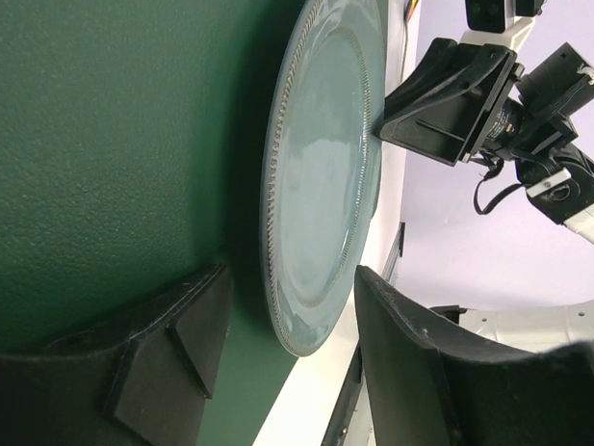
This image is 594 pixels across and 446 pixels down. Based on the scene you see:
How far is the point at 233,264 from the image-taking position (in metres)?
0.166

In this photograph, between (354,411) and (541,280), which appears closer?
(354,411)

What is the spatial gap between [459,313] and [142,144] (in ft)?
1.920

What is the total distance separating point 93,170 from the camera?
3.67 inches

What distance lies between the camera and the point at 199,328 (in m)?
0.109

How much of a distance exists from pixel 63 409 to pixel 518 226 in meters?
0.872

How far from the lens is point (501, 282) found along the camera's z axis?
2.773ft

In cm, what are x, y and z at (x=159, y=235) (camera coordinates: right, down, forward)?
(-4.3, 0.4, 11.9)

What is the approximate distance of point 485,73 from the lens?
0.297 m

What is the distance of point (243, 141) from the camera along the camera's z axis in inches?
6.16

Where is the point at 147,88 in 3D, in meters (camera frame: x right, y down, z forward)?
(-0.041, -0.037, 0.105)

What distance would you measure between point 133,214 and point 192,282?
0.087ft

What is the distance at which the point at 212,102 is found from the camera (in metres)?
0.133

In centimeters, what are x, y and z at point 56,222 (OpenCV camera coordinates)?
(-5.5, 0.0, 8.6)

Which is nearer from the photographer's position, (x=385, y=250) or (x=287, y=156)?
(x=287, y=156)

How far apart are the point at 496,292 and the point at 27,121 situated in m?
0.958

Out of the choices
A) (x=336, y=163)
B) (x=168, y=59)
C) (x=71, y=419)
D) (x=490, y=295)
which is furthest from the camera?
(x=490, y=295)

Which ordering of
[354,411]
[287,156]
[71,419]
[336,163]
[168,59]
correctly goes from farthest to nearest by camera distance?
[354,411] → [336,163] → [287,156] → [168,59] → [71,419]

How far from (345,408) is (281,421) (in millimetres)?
286

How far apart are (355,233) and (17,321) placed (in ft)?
0.846

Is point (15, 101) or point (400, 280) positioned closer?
point (15, 101)

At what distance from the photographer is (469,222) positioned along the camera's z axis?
80.9 centimetres

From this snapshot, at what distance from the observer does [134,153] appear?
104mm
